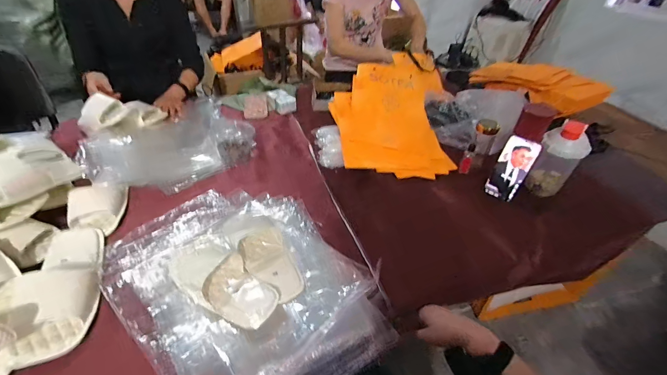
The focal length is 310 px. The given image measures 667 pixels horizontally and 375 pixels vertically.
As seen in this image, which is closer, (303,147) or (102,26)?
(303,147)

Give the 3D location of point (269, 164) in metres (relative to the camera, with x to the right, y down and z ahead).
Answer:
(-0.183, -0.065, 0.878)

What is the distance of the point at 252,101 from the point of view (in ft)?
3.90

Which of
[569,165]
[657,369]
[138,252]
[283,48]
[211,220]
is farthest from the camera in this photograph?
[283,48]

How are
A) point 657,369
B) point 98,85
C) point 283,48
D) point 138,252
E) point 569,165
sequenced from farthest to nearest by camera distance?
point 283,48 → point 657,369 → point 98,85 → point 569,165 → point 138,252

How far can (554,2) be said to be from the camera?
222.1cm

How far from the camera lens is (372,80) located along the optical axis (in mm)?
920

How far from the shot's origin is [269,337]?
0.49m

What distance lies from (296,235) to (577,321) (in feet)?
4.74

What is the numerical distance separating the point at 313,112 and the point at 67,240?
81.3cm

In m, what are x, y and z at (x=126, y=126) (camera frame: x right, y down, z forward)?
(-0.633, -0.185, 0.934)

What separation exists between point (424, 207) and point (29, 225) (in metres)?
0.90

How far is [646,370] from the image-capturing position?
113.7cm

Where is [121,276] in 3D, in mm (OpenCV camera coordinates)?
(-392, 164, 563)

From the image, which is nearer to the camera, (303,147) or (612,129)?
(303,147)

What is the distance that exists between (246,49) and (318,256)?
188.6 cm

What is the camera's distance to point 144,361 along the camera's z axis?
1.517 feet

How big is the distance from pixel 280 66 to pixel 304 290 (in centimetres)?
152.2

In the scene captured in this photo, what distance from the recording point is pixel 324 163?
849 mm

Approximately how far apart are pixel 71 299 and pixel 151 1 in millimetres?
1101

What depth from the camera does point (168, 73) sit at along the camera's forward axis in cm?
128.5

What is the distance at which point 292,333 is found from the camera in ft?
1.60
